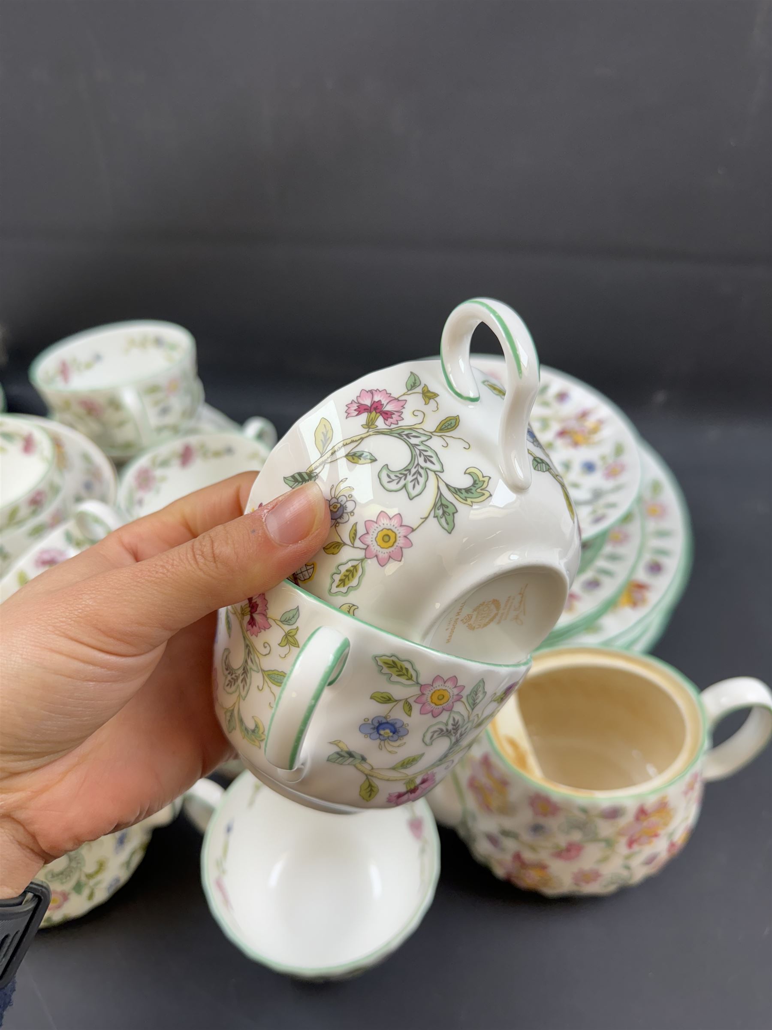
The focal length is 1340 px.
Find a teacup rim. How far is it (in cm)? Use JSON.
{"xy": [402, 639], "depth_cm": 37.8}
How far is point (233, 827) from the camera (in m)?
0.511
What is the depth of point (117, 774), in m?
0.480
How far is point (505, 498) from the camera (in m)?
0.381
